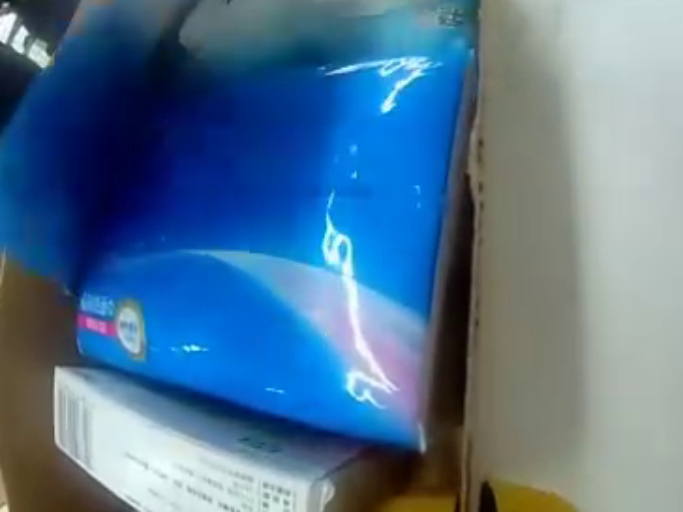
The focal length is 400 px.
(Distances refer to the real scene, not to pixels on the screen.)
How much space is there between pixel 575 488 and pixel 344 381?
8.5 centimetres

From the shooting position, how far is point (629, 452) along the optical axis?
87 millimetres

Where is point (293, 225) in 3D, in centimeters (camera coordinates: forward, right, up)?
(8.7, -1.1, 0.7)

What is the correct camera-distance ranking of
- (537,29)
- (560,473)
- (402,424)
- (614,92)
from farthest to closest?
(537,29) → (614,92) → (560,473) → (402,424)

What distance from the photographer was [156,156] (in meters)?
0.118

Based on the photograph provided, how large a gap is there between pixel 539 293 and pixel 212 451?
0.105m

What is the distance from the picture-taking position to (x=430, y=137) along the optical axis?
0.084 m

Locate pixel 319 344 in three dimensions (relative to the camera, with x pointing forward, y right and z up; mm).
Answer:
(79, -5, -17)

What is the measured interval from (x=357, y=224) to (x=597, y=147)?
0.100m

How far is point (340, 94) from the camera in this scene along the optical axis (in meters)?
0.097

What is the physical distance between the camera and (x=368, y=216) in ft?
0.268

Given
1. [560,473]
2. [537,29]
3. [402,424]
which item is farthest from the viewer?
[537,29]

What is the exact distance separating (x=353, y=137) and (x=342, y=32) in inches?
1.68

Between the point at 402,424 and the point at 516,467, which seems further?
the point at 516,467

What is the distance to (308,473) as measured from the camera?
0.072m

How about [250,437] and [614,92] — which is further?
[614,92]

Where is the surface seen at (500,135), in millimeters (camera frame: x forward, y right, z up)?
(136, 56, 47)

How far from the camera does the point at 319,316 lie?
7.9 centimetres

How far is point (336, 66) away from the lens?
101mm

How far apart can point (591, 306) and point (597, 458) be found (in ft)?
0.164

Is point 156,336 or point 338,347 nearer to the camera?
point 338,347

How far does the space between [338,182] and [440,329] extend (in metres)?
0.039

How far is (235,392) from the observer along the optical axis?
8.7 centimetres
